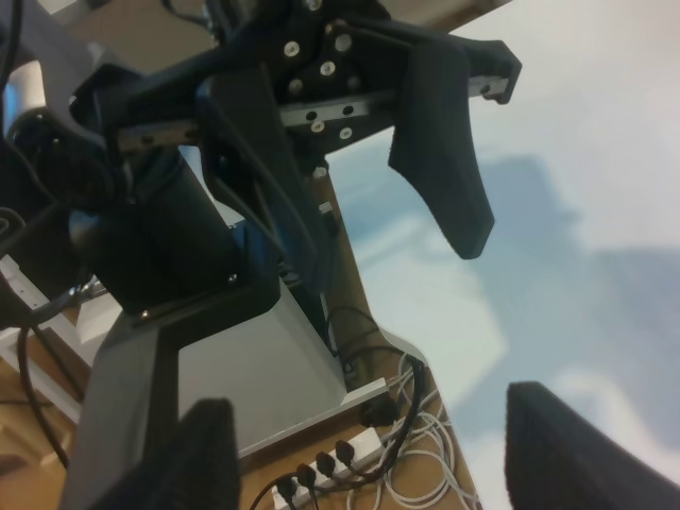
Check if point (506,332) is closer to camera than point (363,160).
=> Yes.
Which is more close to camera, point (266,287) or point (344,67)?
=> Point (344,67).
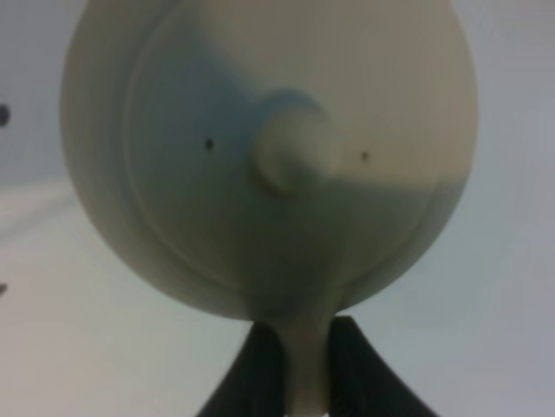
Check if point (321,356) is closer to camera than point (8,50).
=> Yes.
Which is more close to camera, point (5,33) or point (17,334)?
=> Point (5,33).
